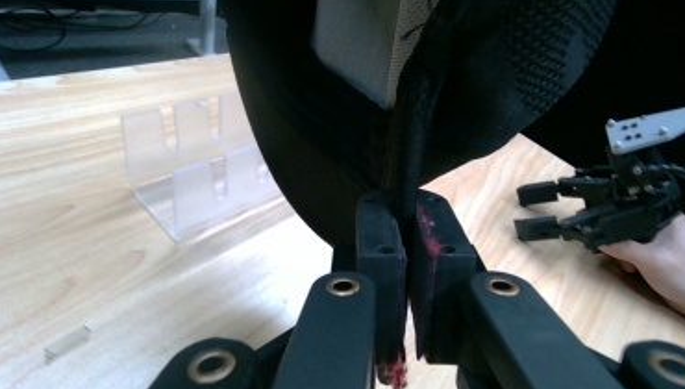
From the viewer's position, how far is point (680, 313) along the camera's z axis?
0.375m

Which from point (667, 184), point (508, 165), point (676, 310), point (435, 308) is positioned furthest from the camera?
point (508, 165)

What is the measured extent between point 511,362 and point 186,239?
0.913 ft

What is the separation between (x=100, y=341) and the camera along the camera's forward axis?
0.231m

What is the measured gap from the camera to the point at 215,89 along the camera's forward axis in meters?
0.457

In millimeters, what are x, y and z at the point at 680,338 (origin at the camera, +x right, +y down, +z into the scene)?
(310, 132, 351)

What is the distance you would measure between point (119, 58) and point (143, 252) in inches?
64.27

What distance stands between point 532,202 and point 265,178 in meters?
0.288

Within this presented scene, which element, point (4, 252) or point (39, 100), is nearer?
point (4, 252)

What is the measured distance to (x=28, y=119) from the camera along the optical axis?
0.348m

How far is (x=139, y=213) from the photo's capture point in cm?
30.4

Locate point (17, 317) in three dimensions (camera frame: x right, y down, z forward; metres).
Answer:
(-0.181, 0.069, 0.230)

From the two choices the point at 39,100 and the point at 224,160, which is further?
the point at 39,100

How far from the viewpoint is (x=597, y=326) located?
335 mm

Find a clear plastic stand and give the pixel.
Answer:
(193, 167)

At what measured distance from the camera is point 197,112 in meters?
0.317

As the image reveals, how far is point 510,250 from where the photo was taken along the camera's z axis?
1.250 feet

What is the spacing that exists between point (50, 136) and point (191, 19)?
1960mm
